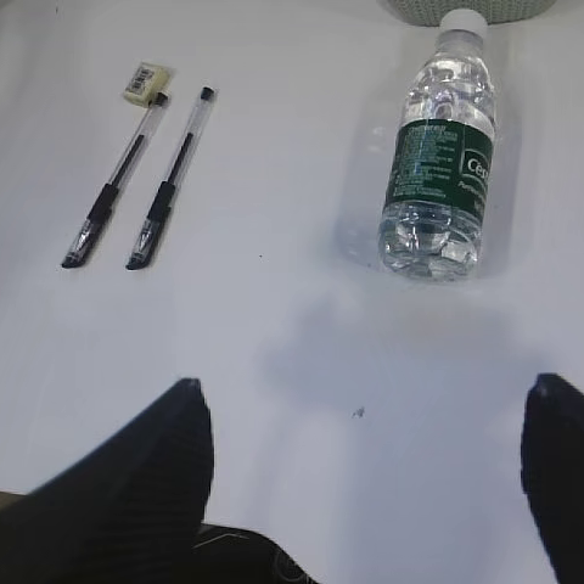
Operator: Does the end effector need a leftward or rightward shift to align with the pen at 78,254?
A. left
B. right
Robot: A
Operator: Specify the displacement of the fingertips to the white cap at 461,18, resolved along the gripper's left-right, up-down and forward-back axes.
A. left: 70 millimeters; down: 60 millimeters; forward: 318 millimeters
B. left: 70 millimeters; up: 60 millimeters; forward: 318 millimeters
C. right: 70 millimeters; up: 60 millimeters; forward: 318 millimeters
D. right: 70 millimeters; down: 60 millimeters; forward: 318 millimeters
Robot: C
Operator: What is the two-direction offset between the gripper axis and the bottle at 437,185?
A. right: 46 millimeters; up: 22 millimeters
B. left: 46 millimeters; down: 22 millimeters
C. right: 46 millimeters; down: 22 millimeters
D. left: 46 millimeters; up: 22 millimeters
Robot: C
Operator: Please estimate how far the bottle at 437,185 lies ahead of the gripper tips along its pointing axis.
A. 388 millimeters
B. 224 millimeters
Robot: B
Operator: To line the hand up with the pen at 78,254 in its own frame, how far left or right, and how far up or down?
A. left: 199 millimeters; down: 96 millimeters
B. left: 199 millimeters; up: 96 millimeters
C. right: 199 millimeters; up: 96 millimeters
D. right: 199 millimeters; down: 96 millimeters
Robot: A
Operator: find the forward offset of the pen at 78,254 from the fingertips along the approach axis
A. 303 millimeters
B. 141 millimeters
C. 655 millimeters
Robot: A
